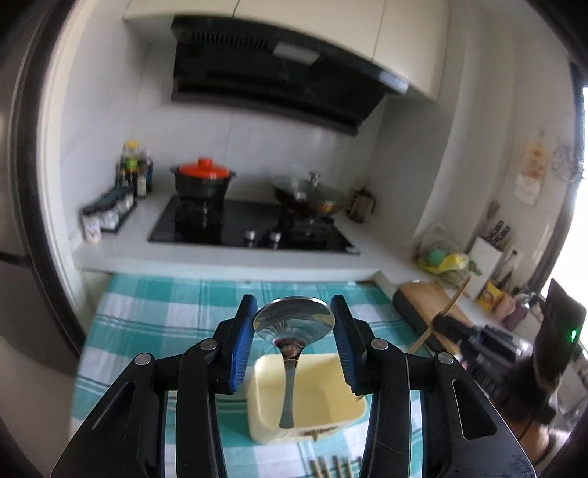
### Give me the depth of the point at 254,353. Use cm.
45.2 cm

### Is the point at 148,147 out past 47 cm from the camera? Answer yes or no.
yes

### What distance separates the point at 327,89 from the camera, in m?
0.797 m

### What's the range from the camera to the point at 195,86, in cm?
69.5 cm

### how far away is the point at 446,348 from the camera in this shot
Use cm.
46.8 cm

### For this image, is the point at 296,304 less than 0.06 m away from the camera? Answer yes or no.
no

